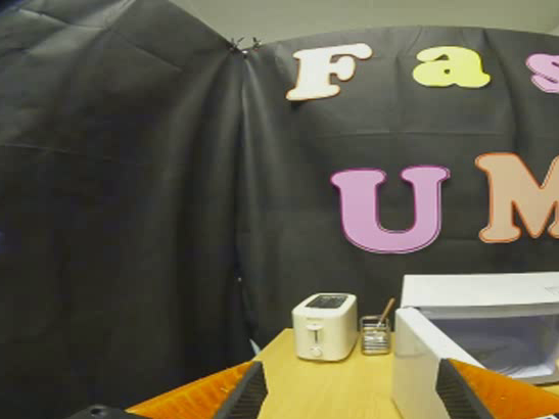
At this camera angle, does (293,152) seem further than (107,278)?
Yes

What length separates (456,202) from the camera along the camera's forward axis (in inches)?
30.19

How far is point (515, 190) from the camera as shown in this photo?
0.70m

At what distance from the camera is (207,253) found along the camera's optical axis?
0.89 m

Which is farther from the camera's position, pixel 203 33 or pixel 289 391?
pixel 203 33

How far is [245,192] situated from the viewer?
99.7 centimetres

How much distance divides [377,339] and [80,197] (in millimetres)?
786

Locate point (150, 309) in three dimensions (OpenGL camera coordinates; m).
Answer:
(-0.316, -0.252, -0.697)

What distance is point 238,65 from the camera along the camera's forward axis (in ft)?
3.42

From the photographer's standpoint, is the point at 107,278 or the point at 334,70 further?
the point at 334,70

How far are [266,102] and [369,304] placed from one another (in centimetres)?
77.1

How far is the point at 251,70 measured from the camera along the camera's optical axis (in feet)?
3.39

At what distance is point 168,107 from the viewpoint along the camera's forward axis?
2.601ft

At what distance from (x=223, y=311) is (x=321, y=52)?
94.8 cm

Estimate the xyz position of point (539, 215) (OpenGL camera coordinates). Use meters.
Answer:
(0.685, 0.004, -0.668)

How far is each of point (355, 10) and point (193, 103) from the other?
2.835 feet

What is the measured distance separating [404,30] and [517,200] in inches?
26.67

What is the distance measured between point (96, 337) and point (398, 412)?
62.3cm

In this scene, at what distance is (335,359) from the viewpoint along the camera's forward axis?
65.7cm

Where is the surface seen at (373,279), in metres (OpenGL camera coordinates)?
(0.260, -0.222, -0.860)

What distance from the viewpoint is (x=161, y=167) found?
2.545ft
